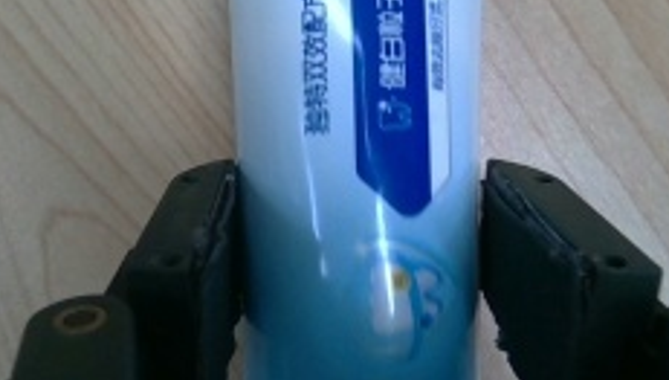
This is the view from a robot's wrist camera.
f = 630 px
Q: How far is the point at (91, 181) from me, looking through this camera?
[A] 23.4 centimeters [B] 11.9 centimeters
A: B
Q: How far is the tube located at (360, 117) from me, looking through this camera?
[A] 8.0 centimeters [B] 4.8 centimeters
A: A
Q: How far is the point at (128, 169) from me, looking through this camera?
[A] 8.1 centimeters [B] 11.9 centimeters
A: B
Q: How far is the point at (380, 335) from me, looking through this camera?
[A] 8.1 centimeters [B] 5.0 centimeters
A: A
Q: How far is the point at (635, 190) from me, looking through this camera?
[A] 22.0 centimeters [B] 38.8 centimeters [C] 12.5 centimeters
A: C
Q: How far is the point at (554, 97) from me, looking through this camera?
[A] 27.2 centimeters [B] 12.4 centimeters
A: B
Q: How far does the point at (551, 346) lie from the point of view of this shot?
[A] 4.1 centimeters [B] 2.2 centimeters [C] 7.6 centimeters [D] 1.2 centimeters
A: C
